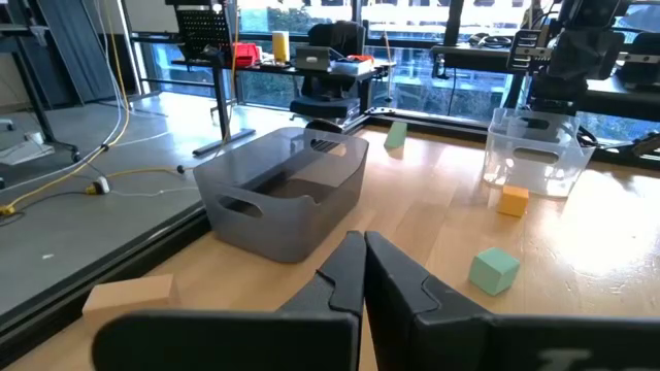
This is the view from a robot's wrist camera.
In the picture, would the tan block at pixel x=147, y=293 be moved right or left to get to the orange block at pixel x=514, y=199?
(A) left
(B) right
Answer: B
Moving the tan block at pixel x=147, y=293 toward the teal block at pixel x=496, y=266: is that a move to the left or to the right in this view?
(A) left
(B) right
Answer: B
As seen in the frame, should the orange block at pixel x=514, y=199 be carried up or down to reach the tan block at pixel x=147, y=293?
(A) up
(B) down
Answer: B
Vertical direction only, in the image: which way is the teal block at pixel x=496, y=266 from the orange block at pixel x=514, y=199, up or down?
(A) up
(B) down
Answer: B
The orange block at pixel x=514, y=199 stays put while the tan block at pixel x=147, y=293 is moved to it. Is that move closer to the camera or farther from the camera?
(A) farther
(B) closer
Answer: A
